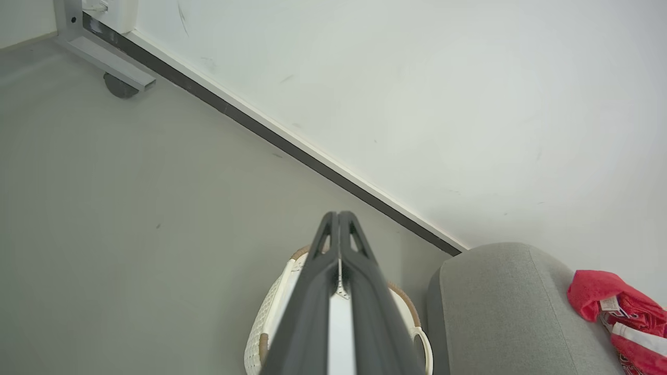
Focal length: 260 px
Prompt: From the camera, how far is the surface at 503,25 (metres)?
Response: about 0.485 metres

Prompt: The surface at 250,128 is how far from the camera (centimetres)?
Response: about 74.1 centimetres

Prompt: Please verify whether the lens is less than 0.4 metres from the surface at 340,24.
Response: no

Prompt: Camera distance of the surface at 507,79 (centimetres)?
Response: about 54.9 centimetres

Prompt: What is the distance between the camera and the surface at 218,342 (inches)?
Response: about 16.6 inches

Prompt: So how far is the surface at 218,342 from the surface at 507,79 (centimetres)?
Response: about 78.0 centimetres

